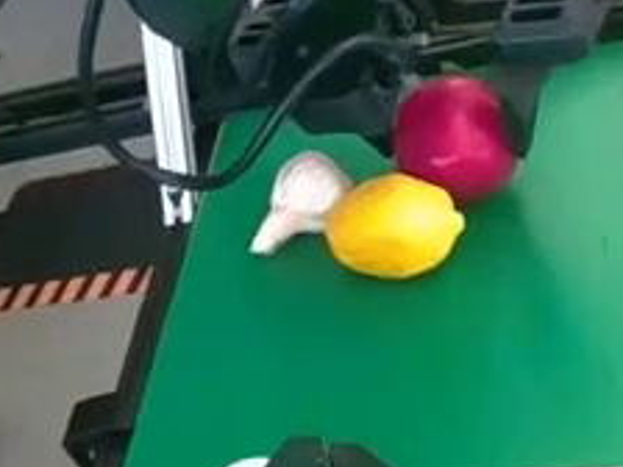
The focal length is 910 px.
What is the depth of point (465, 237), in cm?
47.8
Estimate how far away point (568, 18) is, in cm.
35.9
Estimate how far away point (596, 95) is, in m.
0.529
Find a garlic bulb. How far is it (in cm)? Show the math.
Location: (310, 190)
Edges: (264, 255), (329, 158)
Span in the image = sqrt((329 - 264)^2 + (255 - 158)^2) = 117 px
Actual span: about 6.5 cm
Depth = focal length * actual span / span in the image = 910 * 6.5 / 117 = 50.6 cm
